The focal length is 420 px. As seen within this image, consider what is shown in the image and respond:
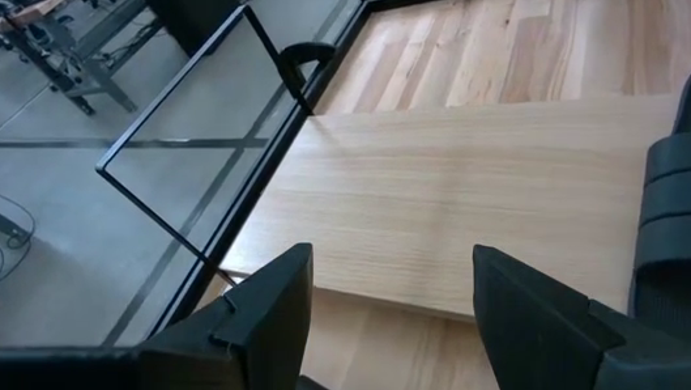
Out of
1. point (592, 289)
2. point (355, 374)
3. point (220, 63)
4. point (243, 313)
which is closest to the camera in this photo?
point (243, 313)

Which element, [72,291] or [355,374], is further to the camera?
[72,291]

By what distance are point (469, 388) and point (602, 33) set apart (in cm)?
39.6

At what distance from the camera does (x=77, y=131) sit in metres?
3.46

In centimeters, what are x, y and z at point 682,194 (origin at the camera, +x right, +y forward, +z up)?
(15.6, 18.9, 0.0)

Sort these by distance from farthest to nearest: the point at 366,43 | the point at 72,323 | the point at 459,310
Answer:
the point at 72,323 → the point at 366,43 → the point at 459,310

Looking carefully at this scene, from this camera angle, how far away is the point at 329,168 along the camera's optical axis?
411 millimetres

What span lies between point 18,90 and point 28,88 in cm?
7.2

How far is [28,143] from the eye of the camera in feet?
11.99

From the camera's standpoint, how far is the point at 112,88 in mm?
3291

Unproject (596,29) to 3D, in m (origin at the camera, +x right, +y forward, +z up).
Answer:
(0.276, 0.451, 0.182)

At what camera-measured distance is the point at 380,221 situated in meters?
0.34

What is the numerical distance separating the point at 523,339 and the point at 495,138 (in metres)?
0.30

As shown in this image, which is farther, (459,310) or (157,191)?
(157,191)

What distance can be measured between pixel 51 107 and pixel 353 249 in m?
4.59

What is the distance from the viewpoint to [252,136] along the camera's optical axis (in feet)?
7.82

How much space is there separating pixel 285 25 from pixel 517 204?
10.646 ft

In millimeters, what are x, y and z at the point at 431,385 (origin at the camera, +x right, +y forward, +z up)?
(59, 288, -130)

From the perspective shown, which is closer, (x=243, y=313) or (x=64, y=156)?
(x=243, y=313)

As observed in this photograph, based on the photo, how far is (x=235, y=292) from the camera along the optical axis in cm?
7.8

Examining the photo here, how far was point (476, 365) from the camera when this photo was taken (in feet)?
0.93

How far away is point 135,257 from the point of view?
2146 mm

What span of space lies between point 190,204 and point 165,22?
6.133 ft
